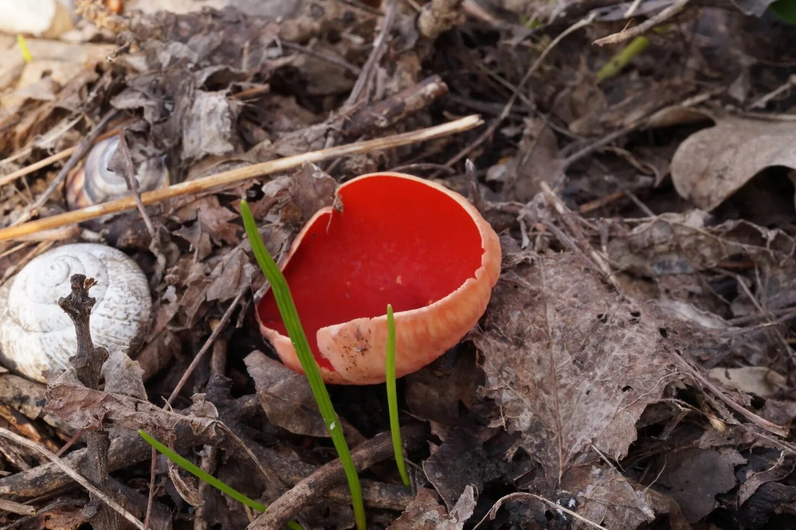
**Question:** Figure out the length of the white snail shell at (x=108, y=180). Give it in cm. Roughly is fine.
**Answer:** 2 centimeters

**Question:** Compare the tiny green sprout at (x=394, y=398) with the white snail shell at (x=108, y=180): which one is closer to the camera?
**Answer:** The tiny green sprout

**Question:** please estimate depth for the scarlet elf cup mushroom at (x=383, y=271)
Give it in cm. Roughly is fine.
**Answer:** 16 centimeters

**Question:** Planning a pinch grasp: is the scarlet elf cup mushroom at (x=383, y=271) narrower than the 2 centimeters finger gap?
**Answer:** No

**Question:** Tell me how far it is between the tiny green sprout at (x=394, y=398) and the scarlet elf cup mushroom at (x=383, y=271). Give it in cm. Roughly is fine.
**Answer:** 4 centimeters

